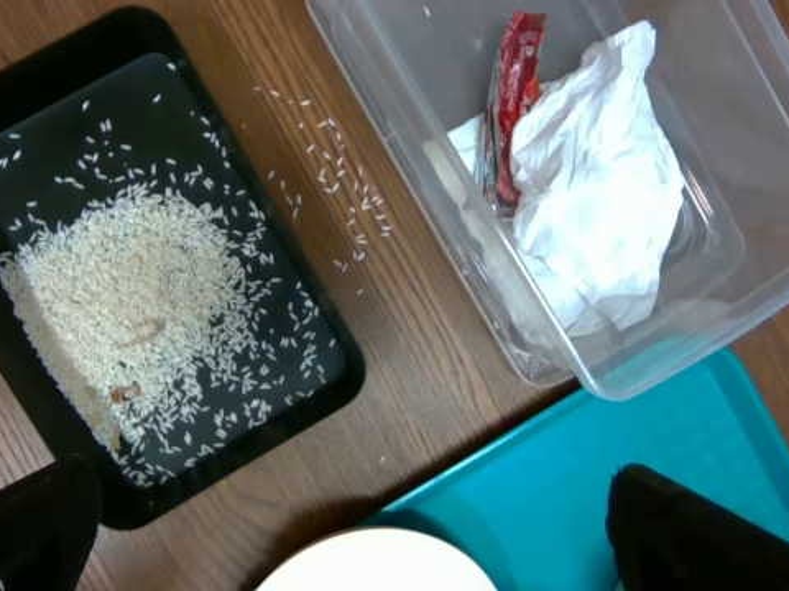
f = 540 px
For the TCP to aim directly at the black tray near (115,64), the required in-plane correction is 15 centimeters to the left and 6 centimeters up.
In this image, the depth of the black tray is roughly 34 centimeters.
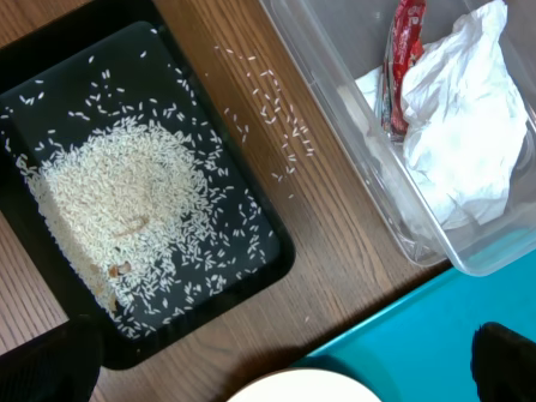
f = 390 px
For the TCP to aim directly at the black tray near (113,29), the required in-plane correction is 16 centimeters to the left and 6 centimeters up.
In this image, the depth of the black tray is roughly 34 centimeters.
